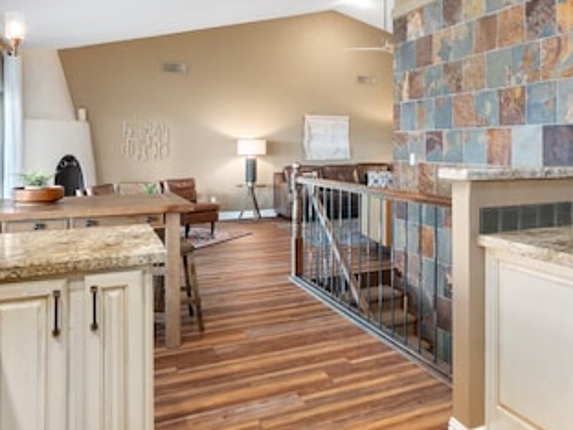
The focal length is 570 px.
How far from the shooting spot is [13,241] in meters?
2.41

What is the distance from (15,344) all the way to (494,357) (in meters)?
1.64

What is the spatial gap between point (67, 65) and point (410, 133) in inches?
249

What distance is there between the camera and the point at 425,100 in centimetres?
491

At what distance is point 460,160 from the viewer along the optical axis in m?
4.49

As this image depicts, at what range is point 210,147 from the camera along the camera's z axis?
400 inches

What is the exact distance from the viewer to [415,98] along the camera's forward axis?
506cm

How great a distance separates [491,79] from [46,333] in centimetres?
330

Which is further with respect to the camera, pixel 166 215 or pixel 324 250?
pixel 324 250

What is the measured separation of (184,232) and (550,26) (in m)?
6.06

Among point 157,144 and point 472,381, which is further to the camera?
point 157,144

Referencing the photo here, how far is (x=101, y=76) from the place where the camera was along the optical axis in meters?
9.53

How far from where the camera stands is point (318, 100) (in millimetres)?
10732

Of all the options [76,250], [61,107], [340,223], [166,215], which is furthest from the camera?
[61,107]

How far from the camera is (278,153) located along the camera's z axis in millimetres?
10587

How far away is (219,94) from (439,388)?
8.02 metres

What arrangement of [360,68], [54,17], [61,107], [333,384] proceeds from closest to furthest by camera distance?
[333,384] < [54,17] < [61,107] < [360,68]

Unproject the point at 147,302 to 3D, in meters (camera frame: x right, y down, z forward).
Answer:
(-0.44, 0.28, 2.06)

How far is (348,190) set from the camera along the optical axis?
413cm

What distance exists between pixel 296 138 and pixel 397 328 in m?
6.38

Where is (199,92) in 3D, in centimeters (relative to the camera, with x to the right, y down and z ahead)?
(-143, -211, 1000)

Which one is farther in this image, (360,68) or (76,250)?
(360,68)

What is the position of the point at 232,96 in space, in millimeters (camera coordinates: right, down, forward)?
(-905, -2098, 10189)
